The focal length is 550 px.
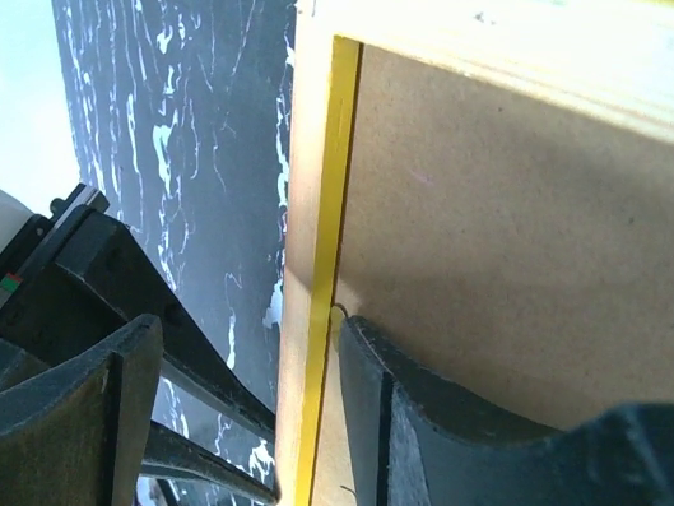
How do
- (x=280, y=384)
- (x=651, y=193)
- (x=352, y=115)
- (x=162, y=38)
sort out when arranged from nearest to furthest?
1. (x=651, y=193)
2. (x=352, y=115)
3. (x=280, y=384)
4. (x=162, y=38)

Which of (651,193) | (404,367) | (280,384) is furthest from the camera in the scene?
(280,384)

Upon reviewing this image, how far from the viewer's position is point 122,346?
0.111 metres

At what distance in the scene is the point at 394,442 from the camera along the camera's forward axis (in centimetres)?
8.6

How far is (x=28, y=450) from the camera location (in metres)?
0.063

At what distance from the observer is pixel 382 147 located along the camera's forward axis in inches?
4.90

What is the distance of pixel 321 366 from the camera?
0.171 metres

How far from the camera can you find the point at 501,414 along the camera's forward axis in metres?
0.081

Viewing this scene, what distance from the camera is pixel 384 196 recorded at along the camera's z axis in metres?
0.129

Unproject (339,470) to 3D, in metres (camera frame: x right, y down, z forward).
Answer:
(0.000, 0.072, 0.181)

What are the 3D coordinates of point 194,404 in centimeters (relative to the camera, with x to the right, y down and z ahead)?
(-9.6, 10.2, 36.2)

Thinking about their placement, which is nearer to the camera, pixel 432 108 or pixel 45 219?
pixel 432 108

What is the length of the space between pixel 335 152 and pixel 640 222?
7.0 centimetres

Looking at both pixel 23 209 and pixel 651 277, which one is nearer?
pixel 651 277

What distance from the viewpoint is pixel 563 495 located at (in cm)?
4.5

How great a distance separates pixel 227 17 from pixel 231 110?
3.3 cm

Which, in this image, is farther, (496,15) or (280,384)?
(280,384)

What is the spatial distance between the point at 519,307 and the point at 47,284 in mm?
134

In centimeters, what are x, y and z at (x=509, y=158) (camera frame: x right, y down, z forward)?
(2.9, -1.6, 9.9)

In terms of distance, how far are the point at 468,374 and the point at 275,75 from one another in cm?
11.0

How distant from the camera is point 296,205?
152 mm

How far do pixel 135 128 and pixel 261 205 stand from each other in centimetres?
16.0

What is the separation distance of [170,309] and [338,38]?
0.112 meters
